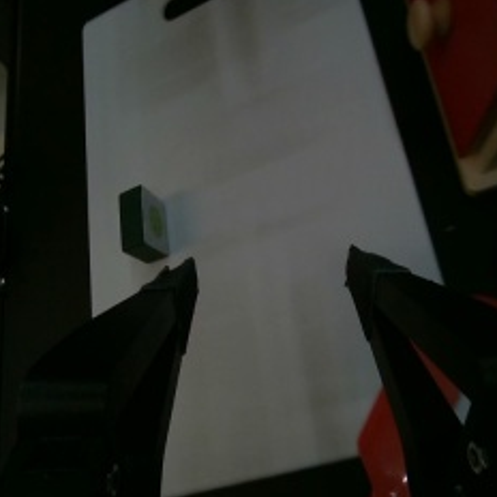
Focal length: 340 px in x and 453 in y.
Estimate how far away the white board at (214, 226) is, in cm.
27.1
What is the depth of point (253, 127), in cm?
27.7
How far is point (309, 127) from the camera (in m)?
0.263
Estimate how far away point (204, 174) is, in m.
0.280
